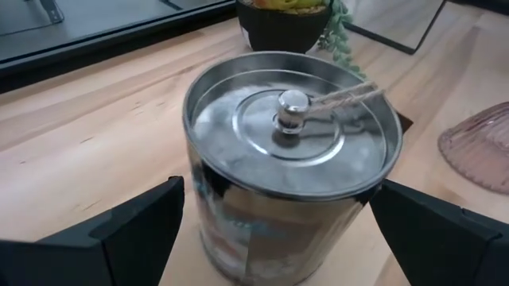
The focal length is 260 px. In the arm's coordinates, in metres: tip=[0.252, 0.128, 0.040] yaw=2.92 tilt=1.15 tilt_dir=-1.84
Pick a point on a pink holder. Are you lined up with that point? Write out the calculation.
Pink holder: pixel (477, 151)
Going straight down, the gripper lands at: (280, 190)
Gap right in the image ≈ 0.160 m
Gap up in the image ≈ 0.070 m
Image right, in the arm's axes = (cos(yaw), sin(yaw)) = (cos(2.92), sin(2.92)) = (-0.976, 0.220)
Image up, in the arm's axes = (-sin(yaw), cos(yaw)) = (-0.220, -0.976)
Move = gap right × image right + gap up × image up = 0.160 × (-0.976, 0.220) + 0.070 × (-0.220, -0.976) = (-0.172, -0.033) m
New position = tip + move = (0.252, 0.128) + (-0.172, -0.033) = (0.080, 0.095) m
Length of the move = √((-0.172)² + (-0.033)²) = 0.175 m
Lined up (within 0.02 m)? 0.175 ≥ 0.02, so no
